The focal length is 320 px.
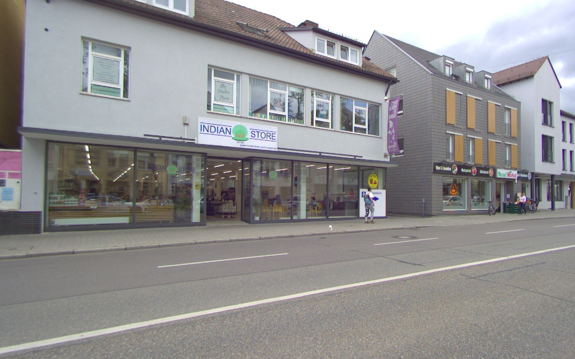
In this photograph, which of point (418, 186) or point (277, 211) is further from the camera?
point (418, 186)

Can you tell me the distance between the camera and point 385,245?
8529mm

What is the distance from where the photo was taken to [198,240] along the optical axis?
969 cm

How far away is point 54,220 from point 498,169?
28.2 m

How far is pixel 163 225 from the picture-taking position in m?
12.2

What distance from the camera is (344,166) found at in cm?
2156

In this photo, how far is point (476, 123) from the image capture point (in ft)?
78.1

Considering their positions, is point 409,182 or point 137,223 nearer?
point 137,223

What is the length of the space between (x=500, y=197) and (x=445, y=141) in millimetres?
8592

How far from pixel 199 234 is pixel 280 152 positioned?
5.51 metres

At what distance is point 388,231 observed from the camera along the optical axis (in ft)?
39.2

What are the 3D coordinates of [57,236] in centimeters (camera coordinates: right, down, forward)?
(-694, 166, 958)

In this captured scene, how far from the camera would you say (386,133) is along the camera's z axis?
18528 mm

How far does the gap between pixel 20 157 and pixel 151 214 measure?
4.55 m

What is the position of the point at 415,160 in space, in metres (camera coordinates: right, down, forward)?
(8.67, -1.26, 21.82)

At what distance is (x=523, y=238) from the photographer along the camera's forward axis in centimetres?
988

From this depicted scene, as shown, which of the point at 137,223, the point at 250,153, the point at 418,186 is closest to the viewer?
the point at 137,223

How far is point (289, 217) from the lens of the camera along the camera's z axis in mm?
15609

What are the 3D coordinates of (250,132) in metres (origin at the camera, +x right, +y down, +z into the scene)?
(-1.57, -1.87, 13.40)

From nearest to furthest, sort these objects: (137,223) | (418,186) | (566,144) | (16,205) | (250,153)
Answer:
(16,205), (137,223), (250,153), (418,186), (566,144)

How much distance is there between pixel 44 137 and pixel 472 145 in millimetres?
25168

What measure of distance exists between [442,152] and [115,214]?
64.7 feet

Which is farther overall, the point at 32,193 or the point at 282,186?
the point at 282,186
